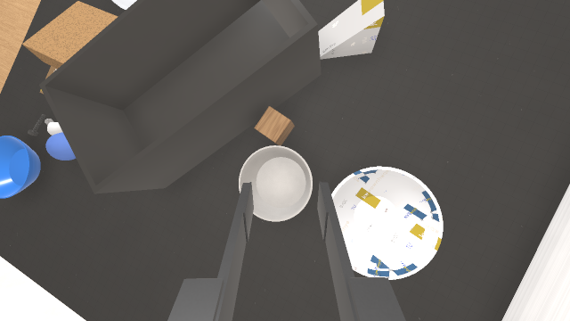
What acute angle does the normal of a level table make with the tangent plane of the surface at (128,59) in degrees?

0 degrees

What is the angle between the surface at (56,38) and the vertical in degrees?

68 degrees

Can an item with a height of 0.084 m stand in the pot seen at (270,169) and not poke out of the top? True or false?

false

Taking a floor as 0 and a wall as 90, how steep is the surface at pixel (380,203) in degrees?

0 degrees

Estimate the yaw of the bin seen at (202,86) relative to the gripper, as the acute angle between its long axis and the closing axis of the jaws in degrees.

33 degrees

